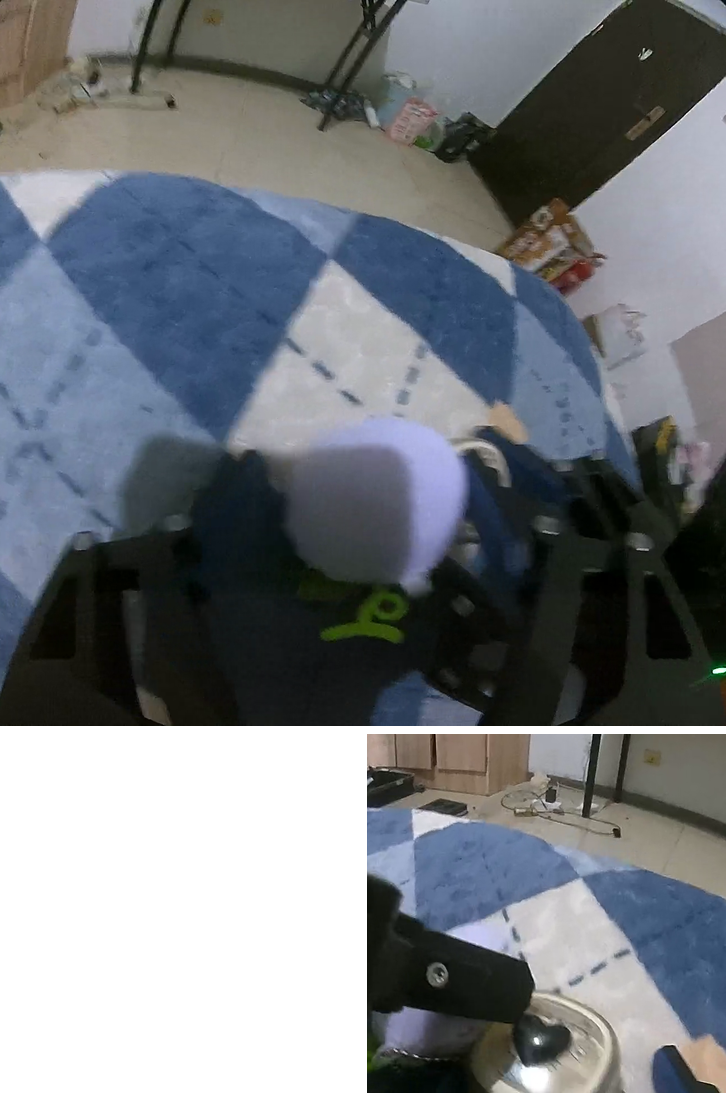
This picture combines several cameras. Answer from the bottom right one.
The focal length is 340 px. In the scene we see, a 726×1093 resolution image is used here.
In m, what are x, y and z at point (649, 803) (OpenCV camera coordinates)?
(0.524, -0.585, 1.635)

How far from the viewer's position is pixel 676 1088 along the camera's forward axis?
0.274 feet

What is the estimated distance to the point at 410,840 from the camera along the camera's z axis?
22.4 cm

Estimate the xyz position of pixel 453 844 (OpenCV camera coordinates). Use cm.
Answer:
(-6.1, -4.7, 21.7)

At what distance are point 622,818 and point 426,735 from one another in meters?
1.097

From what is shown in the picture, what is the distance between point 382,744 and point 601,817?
53.12 inches

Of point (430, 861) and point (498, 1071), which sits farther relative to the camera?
point (430, 861)

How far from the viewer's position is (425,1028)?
81 millimetres

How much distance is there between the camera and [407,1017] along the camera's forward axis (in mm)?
82

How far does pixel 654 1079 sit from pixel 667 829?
1523 millimetres

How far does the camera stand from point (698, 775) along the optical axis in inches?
57.08

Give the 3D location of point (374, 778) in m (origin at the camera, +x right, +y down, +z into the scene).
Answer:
(-0.899, -0.738, 1.524)

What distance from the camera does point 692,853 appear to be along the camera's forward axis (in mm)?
1299

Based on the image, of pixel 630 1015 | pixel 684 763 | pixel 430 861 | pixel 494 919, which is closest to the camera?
pixel 630 1015

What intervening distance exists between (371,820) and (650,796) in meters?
1.623

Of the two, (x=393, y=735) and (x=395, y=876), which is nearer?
(x=395, y=876)

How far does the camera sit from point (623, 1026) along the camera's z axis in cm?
11.8

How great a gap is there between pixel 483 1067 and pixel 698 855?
1408 millimetres

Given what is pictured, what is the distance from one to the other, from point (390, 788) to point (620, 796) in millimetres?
1193

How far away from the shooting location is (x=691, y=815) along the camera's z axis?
5.102ft

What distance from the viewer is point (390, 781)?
1.530m

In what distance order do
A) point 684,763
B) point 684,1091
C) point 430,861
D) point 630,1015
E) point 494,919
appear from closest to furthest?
1. point 684,1091
2. point 630,1015
3. point 494,919
4. point 430,861
5. point 684,763

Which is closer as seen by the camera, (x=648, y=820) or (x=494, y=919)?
(x=494, y=919)
